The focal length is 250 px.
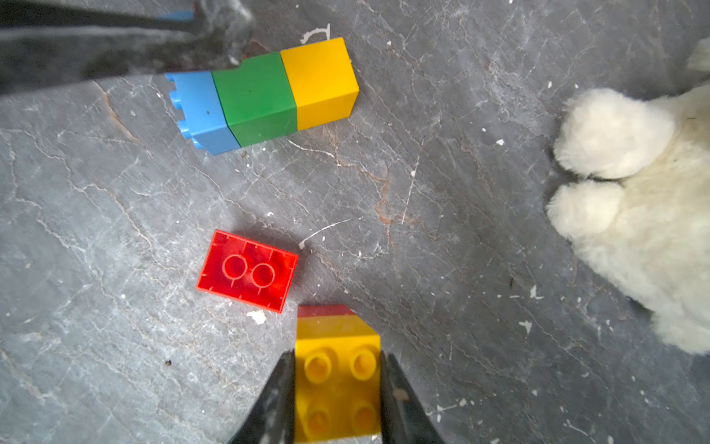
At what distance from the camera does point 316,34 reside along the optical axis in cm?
17.2

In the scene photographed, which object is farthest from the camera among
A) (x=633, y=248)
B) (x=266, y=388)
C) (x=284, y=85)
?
(x=633, y=248)

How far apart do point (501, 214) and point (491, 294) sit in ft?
0.183

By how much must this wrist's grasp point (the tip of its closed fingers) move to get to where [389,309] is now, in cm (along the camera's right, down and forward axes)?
(3.2, 0.5, 7.5)

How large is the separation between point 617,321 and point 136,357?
0.345 m

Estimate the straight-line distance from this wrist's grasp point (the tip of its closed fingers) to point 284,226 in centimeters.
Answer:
9.1

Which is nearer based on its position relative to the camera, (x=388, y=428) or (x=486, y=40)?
(x=388, y=428)

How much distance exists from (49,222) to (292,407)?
0.574ft

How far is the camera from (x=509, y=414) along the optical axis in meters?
0.181

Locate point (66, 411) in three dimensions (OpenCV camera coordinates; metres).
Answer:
(-0.154, 0.099, 0.138)

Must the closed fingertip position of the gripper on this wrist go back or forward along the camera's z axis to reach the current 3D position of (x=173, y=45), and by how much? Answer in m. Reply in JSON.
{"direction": "back", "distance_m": 0.037}

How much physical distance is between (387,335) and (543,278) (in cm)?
12.9

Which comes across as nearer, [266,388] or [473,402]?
[266,388]

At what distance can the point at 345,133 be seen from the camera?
0.172 m

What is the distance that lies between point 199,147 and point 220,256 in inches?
2.49

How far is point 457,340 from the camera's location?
0.177m

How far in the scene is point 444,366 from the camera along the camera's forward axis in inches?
6.88

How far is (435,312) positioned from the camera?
17.6 centimetres

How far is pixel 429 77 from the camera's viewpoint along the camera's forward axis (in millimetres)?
184

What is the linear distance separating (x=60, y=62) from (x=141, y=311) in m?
0.141

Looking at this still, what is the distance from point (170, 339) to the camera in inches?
5.84

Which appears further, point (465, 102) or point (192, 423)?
point (465, 102)

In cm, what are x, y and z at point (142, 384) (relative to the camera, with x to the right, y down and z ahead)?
(-11.6, 8.8, 14.5)

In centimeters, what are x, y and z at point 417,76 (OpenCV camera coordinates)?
(5.5, -10.0, 18.2)

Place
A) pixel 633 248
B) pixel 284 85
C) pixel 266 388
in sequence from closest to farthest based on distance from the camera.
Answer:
pixel 266 388, pixel 284 85, pixel 633 248

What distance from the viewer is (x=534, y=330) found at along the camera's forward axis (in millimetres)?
187

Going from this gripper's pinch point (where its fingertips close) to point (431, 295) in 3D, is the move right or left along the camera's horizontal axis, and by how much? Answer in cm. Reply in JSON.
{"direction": "right", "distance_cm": 6.3}
